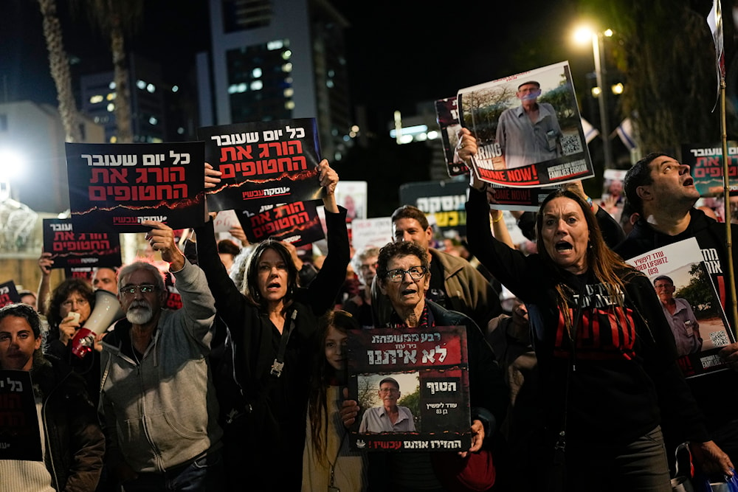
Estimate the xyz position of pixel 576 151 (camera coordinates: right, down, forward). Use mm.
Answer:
(1367, -622, 4578)

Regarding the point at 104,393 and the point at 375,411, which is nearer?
the point at 375,411

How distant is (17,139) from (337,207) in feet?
160

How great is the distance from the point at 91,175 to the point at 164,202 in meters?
0.46

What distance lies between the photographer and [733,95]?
6848mm

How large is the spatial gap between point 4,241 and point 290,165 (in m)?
15.0

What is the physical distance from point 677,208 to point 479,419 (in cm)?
167

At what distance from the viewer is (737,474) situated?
3.63 metres

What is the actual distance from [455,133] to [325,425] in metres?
2.99

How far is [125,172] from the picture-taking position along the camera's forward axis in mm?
4137

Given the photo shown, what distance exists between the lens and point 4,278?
16281mm

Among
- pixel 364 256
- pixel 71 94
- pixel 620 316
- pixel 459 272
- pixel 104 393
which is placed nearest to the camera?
pixel 620 316

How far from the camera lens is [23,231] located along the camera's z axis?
1714 cm

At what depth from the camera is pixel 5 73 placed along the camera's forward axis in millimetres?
39500

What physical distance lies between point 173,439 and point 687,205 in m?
3.19

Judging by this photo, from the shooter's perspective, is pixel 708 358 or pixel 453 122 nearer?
pixel 708 358

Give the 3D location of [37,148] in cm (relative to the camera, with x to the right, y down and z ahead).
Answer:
(-2231, -655, 4678)

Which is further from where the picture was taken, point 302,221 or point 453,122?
point 302,221

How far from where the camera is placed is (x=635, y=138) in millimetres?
16188

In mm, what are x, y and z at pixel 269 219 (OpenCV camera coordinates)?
(-946, -253, 6629)

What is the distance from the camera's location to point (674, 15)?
47.1 feet

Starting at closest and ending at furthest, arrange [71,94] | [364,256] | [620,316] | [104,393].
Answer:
[620,316]
[104,393]
[364,256]
[71,94]

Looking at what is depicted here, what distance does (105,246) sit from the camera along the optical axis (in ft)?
24.6
